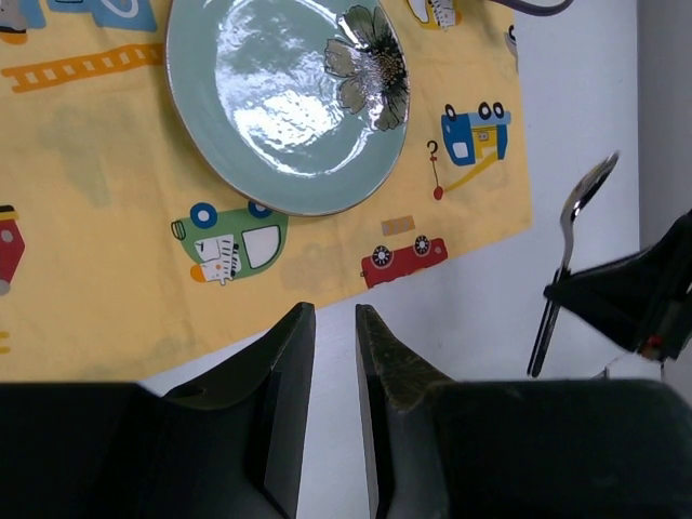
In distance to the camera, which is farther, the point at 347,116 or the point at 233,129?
the point at 347,116

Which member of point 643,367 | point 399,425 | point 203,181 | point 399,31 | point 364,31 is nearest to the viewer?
point 399,425

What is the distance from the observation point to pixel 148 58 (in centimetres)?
26.5

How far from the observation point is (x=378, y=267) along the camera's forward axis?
1.258 ft

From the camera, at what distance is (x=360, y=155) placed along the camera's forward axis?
0.350 meters

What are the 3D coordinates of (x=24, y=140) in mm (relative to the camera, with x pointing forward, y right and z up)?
(234, -181, 70)

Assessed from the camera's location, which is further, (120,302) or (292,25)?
(292,25)

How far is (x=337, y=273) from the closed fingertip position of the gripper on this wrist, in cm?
21.0

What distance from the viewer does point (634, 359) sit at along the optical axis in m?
0.696

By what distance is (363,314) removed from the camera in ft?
0.421

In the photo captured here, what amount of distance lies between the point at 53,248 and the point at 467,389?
0.280 m

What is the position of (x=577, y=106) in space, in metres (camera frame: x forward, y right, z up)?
(0.549, 0.300, 0.209)

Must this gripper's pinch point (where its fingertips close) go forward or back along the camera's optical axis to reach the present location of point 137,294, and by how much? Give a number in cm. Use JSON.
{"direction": "forward", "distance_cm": 12.4}

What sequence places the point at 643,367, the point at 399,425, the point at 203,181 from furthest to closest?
1. the point at 643,367
2. the point at 203,181
3. the point at 399,425

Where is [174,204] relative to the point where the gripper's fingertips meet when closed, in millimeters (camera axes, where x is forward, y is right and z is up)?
(131, -110, 57)

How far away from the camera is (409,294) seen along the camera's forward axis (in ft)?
1.335

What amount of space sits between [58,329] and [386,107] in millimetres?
289

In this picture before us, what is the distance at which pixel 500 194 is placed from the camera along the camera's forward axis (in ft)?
1.545

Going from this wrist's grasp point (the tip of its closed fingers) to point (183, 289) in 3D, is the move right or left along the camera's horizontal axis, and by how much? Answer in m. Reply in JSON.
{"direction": "left", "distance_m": 0.107}

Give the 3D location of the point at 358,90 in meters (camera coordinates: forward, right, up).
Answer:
(0.348, 0.008, 0.145)

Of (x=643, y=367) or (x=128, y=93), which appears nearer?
(x=128, y=93)

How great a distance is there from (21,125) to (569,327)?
62.1 centimetres

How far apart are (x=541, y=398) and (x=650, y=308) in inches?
12.22

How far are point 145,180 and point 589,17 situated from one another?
59.5 centimetres

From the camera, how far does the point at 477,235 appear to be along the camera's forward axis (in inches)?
17.92

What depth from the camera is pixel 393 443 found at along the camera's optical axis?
0.165 feet

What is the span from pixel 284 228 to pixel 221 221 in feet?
0.164
